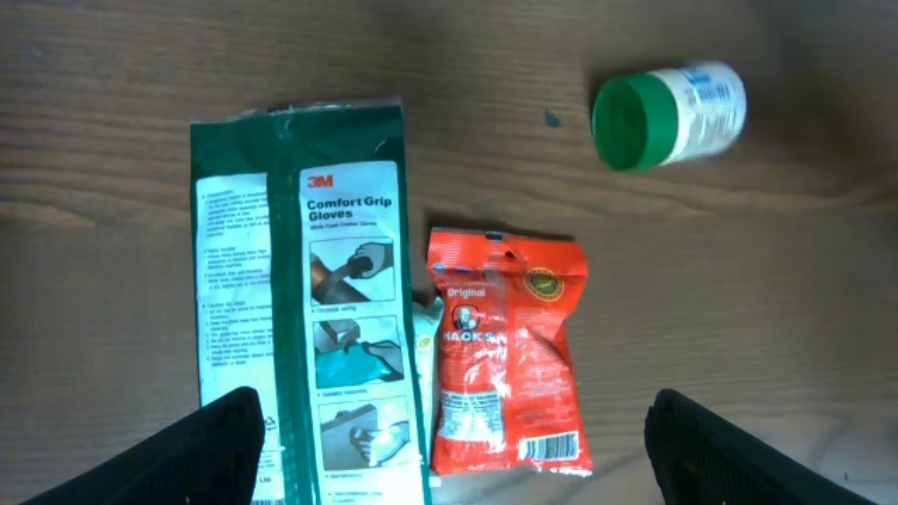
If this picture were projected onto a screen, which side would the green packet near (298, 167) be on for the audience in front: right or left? Left
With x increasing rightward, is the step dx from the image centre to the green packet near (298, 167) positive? No
